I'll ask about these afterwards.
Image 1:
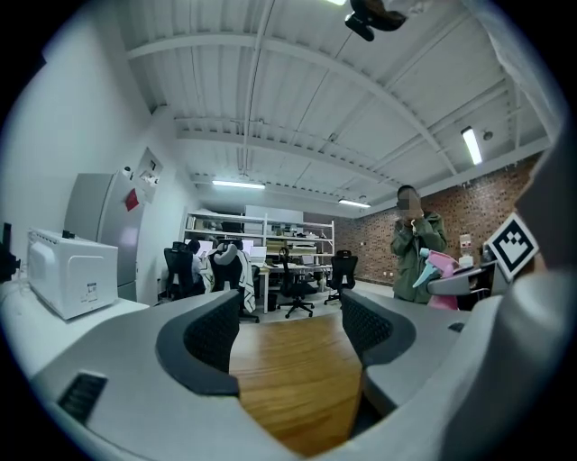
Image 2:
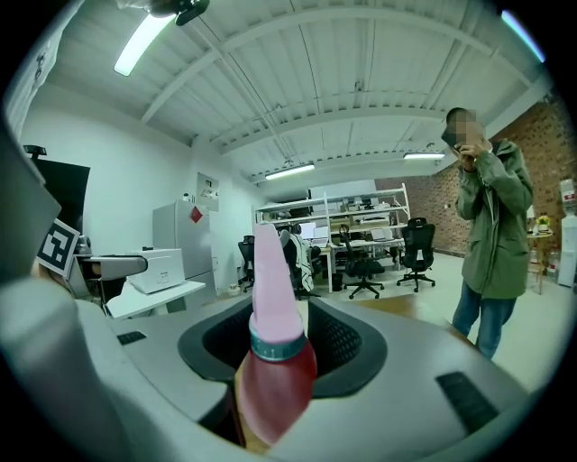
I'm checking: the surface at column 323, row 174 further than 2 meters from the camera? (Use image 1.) yes
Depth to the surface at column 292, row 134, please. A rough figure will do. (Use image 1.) Around 1.9 meters.
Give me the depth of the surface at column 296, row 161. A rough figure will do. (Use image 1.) 2.5 meters or so.
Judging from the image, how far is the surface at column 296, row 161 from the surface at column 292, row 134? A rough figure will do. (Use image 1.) roughly 0.7 meters
